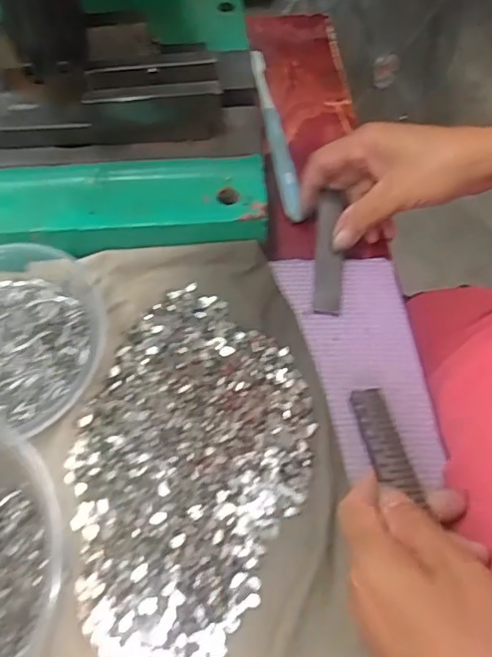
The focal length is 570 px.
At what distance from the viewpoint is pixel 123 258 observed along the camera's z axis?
37.2 centimetres

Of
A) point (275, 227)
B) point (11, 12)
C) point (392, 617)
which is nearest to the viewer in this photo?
point (392, 617)

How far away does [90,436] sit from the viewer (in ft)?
1.11

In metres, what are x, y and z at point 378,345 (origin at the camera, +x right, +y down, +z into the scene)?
(0.084, 0.008, 0.377)

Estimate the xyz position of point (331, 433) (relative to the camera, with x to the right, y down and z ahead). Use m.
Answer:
(0.048, 0.058, 0.349)

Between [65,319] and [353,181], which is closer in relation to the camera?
[65,319]

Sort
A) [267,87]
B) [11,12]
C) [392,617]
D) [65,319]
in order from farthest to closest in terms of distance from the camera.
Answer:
[267,87] → [65,319] → [11,12] → [392,617]

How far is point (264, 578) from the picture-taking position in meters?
0.32

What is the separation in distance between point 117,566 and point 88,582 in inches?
0.64

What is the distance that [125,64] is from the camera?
34.3 centimetres

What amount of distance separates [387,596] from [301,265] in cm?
20.9

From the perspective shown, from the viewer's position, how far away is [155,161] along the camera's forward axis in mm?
364

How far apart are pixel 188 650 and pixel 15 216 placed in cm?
26.2

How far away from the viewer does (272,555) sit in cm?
32.0

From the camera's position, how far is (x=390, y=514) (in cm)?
29.7

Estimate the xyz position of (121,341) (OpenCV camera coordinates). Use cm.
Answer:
(-8.1, 0.7, 36.8)

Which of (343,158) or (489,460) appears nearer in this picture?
(489,460)

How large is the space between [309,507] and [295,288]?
0.14m

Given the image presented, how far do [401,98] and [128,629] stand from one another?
3.654 ft

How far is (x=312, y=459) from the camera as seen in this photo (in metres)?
0.34

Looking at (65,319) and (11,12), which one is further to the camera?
(65,319)

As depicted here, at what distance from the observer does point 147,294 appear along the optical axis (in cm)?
37.3

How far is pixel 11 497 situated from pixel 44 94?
253 millimetres
